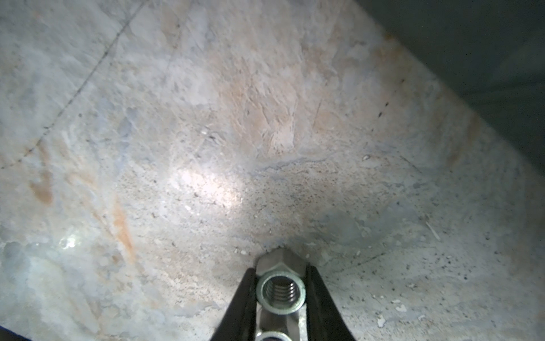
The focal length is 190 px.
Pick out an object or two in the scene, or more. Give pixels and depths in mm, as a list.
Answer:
- silver nut (280, 288): 94 mm

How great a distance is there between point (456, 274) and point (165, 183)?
0.479 ft

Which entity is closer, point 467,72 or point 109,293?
point 467,72

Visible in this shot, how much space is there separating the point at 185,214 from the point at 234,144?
0.136 ft

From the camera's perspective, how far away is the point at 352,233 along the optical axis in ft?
0.300

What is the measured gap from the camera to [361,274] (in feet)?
0.315

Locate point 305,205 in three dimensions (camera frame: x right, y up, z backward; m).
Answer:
(0.012, -0.016, -0.090)

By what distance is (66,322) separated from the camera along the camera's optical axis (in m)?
0.112

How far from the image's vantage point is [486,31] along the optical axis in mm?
68

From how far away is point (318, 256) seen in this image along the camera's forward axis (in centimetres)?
9.5

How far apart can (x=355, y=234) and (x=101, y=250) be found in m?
0.130

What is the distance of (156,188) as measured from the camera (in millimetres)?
92

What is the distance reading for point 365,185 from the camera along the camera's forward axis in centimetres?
8.6

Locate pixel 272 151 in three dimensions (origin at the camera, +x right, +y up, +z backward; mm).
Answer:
(-3, 7, -85)

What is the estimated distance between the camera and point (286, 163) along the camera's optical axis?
0.282 ft

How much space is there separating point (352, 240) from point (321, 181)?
1.25 inches

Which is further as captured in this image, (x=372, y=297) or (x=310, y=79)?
(x=372, y=297)

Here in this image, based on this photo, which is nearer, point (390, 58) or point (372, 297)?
point (390, 58)
